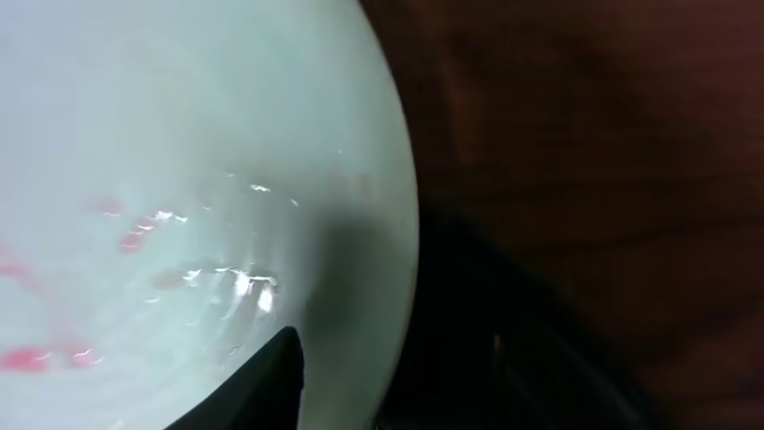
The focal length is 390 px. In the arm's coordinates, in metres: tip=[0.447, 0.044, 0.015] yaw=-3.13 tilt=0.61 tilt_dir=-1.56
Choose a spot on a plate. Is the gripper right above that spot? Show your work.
Plate: pixel (179, 142)
Spot straight below the gripper: (378, 347)
Error right in the picture ≈ -0.058 m
Error up in the picture ≈ 0.059 m
Picture right, in the arm's axes = (cos(yaw), sin(yaw)) = (cos(-3.13), sin(-3.13)) = (-1.000, -0.012)
Picture up, in the arm's axes = (-sin(yaw), cos(yaw)) = (0.012, -1.000)
Move = error right × picture right + error up × picture up = -0.058 × (-1.000, -0.012) + 0.059 × (0.012, -1.000) = (0.059, -0.058) m
Target = tip + move = (0.447, 0.044) + (0.059, -0.058) = (0.506, -0.014) m
Length of the move = √(0.059² + (-0.058)²) = 0.083 m
Lined up (within 0.02 m)? 0.083 ≥ 0.02, so no
